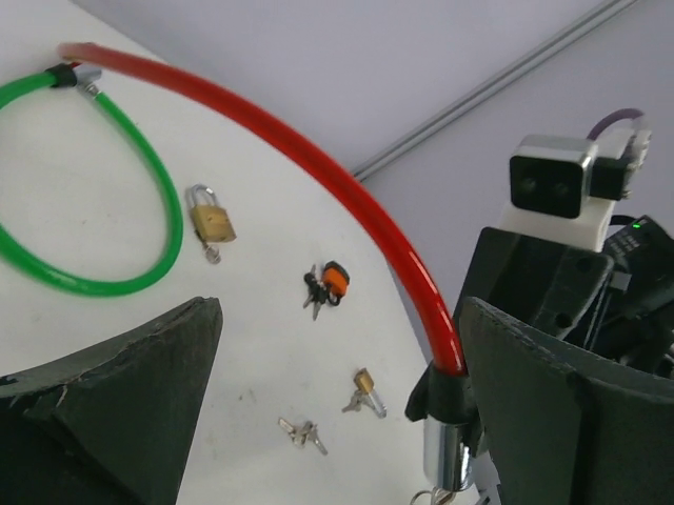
### What's the range from the camera to the barrel near [447, 426] (centimeters)?
The barrel near [447, 426] has a depth from the camera of 17.7 cm.

### I need to know if the orange fob near [332, 283] is closer than 79 cm to the camera. (yes/no)
yes

### How far back from the lens is point [22, 117] (centimeters)?
In this image, the depth of point [22, 117] is roughly 34.8 cm.

### Is point [239, 345] or is point [474, 267] the farther one from the camera?
Checking point [239, 345] against point [474, 267], the farther from the camera turns out to be point [239, 345].

### Where along the depth axis is point [384, 80], counting from the camera (centimeters)?
From the look of it, point [384, 80] is 78.1 cm from the camera.

### The brass padlock near [211, 219] is how far from the camera (centimeters)?
From the lens, the brass padlock near [211, 219] is about 46.3 cm away.

